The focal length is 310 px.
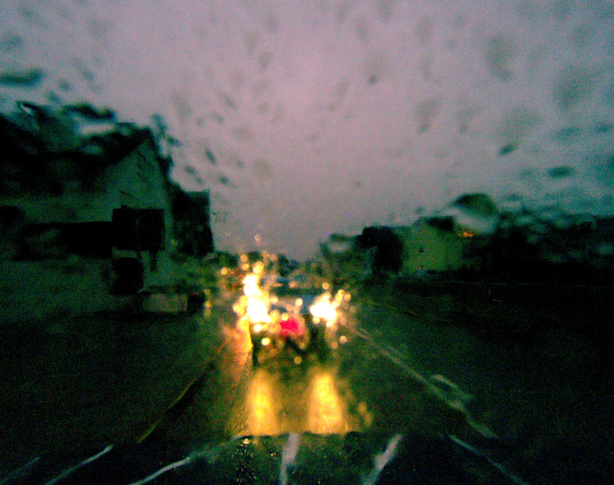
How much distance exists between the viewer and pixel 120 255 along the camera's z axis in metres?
12.0

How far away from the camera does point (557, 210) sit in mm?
32551

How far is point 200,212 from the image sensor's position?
34362mm

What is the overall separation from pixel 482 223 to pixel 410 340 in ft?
115

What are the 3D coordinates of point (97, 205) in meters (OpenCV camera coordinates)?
(-9.57, -1.65, 14.14)

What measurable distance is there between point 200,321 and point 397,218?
58.7m

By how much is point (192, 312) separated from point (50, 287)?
17.5 feet

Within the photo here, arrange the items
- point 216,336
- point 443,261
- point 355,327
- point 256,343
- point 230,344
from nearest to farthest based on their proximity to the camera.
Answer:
point 256,343 → point 230,344 → point 216,336 → point 355,327 → point 443,261

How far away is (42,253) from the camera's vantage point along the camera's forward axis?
1061cm

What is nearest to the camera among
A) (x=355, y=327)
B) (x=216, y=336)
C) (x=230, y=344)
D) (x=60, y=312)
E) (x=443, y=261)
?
(x=230, y=344)

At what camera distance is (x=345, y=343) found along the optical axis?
7.32m

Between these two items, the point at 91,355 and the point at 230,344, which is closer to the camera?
the point at 91,355

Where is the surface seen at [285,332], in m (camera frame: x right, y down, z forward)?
(-0.41, 1.80, 6.00)

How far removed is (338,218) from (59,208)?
2029 inches

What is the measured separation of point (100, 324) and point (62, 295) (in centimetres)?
223

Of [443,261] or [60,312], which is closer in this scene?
[60,312]

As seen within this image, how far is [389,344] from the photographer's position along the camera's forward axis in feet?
23.2

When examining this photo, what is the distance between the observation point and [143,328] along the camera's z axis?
935 cm

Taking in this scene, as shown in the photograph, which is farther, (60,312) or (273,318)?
(60,312)

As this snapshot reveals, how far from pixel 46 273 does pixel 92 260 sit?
1.59m

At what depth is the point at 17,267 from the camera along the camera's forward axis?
34.2 ft

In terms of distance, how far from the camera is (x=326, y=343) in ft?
21.3

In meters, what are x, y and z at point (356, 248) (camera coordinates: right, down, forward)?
(11.27, 1.55, 71.26)
